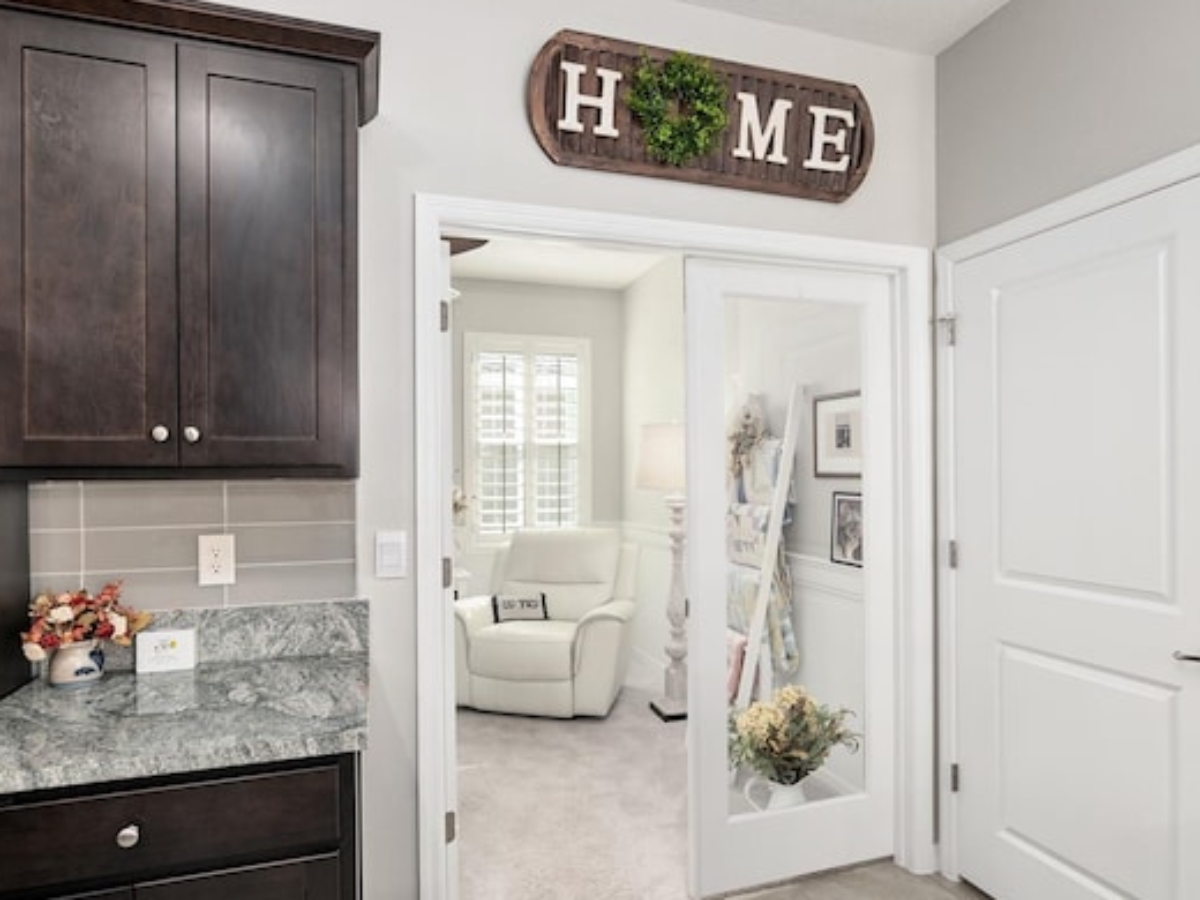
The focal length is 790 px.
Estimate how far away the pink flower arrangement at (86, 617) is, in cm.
172.5
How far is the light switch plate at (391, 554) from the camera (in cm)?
205.7
